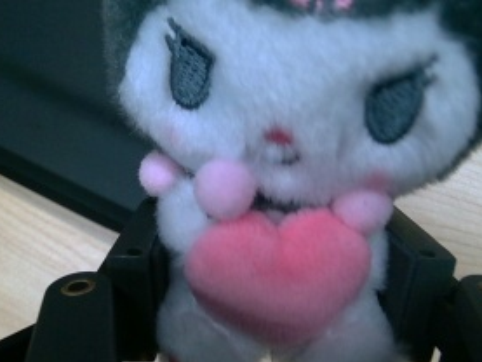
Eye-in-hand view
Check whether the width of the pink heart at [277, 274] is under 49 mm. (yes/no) Yes.
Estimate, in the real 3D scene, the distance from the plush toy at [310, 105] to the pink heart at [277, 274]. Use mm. Around 30 mm.
